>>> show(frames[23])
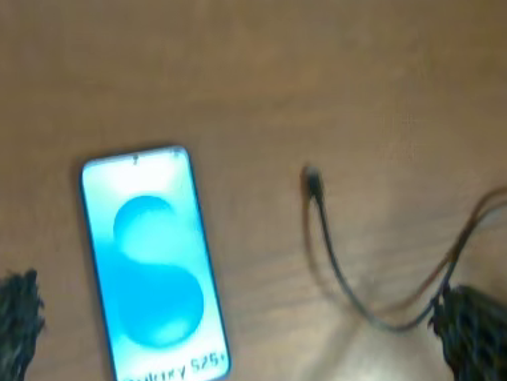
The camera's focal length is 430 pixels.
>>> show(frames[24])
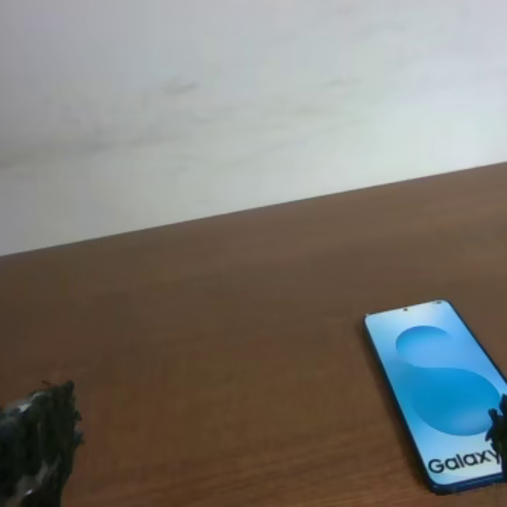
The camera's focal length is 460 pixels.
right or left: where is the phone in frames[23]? Left
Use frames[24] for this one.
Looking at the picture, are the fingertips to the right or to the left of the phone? Left
